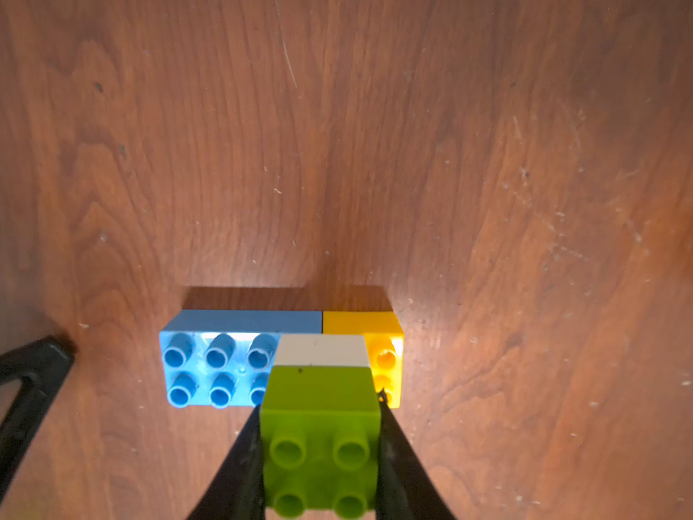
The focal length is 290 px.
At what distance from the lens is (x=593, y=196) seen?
0.12 meters

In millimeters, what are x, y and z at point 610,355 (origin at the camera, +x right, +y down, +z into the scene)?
(124, 42, 146)

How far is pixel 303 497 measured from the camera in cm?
7.4

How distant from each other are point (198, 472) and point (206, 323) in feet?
0.29

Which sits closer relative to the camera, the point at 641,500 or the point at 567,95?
the point at 567,95

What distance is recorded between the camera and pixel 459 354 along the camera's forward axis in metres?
0.14

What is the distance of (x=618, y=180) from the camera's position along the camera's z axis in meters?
0.12

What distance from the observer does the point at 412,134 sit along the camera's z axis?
0.11m

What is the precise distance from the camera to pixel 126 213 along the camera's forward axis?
112 mm

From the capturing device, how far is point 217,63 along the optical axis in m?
0.10

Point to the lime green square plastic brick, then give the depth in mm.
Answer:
[321,434], 73 mm

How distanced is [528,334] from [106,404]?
0.20m

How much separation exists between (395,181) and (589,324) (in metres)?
0.11

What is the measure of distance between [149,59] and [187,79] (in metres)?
0.01

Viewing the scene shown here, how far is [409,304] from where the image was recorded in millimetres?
132

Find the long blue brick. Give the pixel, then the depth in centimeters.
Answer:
[210,359], 10.9 centimeters

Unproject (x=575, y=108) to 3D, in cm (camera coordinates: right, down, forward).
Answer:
(8.6, -5.4, 11.6)

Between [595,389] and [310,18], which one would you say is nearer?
[310,18]

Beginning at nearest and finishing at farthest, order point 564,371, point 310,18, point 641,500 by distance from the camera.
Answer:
point 310,18, point 564,371, point 641,500
